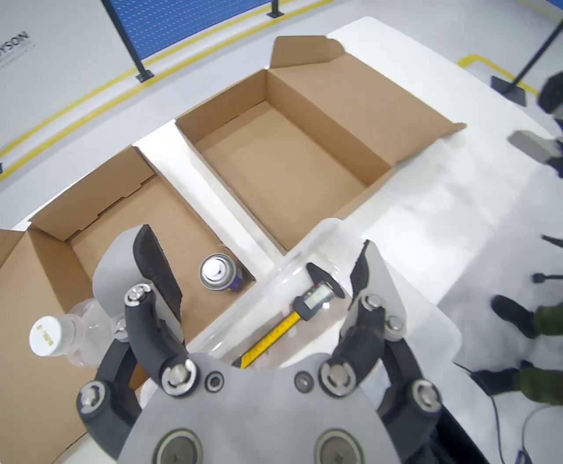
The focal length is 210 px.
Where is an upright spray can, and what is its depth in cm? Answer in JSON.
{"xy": [217, 273], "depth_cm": 22.6}
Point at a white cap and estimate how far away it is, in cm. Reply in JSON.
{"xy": [66, 334], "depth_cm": 14.9}
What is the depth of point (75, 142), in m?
1.55
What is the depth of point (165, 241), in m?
0.36
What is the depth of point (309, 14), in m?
2.03
